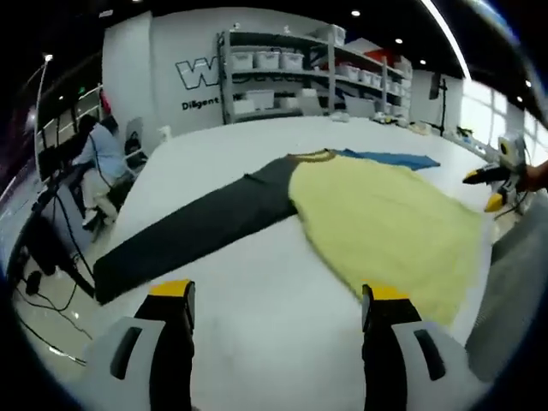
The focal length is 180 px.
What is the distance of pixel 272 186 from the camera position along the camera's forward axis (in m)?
0.308

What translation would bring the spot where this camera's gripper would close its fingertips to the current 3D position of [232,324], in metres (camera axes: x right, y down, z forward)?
(-0.036, 0.051, 0.003)

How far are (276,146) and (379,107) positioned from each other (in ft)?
12.352

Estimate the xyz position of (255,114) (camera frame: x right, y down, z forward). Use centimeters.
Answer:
(-26.4, -108.6, 198.9)

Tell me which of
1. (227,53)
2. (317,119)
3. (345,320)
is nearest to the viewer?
(345,320)

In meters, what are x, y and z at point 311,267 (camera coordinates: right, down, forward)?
(0.035, 0.065, 0.178)

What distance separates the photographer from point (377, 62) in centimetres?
229.3

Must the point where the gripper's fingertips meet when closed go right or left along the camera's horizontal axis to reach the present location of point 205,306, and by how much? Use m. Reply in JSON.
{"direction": "left", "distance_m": 0.064}

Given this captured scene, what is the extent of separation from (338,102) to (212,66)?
2.275 metres

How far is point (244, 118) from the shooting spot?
7.519ft

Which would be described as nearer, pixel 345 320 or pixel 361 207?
pixel 345 320

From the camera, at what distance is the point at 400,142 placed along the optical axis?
25.92 inches

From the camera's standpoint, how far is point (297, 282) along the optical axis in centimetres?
16.4

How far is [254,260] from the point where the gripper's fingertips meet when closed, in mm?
67

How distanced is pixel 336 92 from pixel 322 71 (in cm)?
71.8

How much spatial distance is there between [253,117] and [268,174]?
235.8 cm

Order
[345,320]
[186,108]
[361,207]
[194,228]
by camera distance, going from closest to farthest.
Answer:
[345,320] < [194,228] < [361,207] < [186,108]

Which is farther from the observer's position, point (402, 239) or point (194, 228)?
point (194, 228)

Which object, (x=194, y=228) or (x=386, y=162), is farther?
(x=386, y=162)

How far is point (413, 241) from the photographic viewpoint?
188 mm

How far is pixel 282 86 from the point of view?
2.487 m

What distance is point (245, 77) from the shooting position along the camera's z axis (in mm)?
2160

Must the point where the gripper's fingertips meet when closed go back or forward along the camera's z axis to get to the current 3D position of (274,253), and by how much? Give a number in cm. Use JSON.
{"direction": "forward", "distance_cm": 7.2}

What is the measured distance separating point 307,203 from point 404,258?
15.3cm

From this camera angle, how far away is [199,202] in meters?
0.282

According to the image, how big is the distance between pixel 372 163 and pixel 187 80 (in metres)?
2.577

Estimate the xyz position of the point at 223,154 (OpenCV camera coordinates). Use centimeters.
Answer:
(-15.4, -14.2, 48.5)
